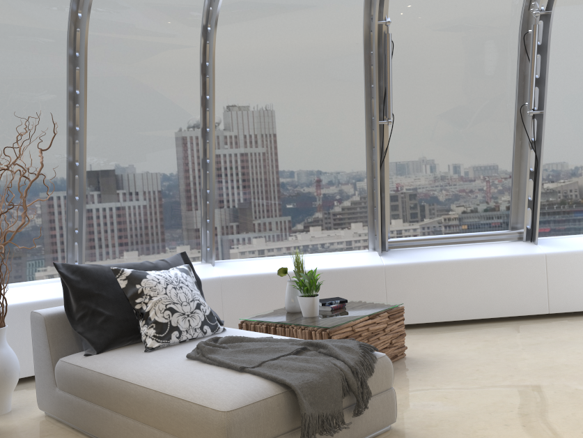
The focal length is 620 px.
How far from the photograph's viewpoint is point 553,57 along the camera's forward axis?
5.79 m

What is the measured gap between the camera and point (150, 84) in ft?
18.0

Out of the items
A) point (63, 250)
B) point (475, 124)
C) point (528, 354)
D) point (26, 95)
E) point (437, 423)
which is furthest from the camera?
point (475, 124)

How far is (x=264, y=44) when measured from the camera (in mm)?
5662

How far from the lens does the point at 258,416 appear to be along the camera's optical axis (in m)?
2.70

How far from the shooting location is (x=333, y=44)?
569cm

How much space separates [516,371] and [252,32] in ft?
11.8

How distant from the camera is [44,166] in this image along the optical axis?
518 cm

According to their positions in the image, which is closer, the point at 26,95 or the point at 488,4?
the point at 26,95

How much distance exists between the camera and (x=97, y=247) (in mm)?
5624

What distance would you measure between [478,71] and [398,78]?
763 mm

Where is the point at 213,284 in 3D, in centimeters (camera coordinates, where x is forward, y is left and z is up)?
(574, 72, -61)

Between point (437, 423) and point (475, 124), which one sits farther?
point (475, 124)

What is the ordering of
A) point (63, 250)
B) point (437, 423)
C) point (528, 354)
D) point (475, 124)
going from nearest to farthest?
point (437, 423) < point (528, 354) < point (63, 250) < point (475, 124)

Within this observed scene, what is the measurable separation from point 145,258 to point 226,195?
97 cm

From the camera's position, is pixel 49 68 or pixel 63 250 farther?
pixel 63 250

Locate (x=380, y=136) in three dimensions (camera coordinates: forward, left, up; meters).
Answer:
(5.92, -0.86, 0.79)

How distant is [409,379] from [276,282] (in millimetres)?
1887

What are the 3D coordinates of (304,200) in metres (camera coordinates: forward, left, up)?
(6.13, -0.13, 0.18)

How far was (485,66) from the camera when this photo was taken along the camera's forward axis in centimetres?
579

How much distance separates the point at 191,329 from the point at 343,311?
4.31ft

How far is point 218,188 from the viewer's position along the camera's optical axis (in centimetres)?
607

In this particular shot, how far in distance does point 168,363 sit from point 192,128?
2.98 m
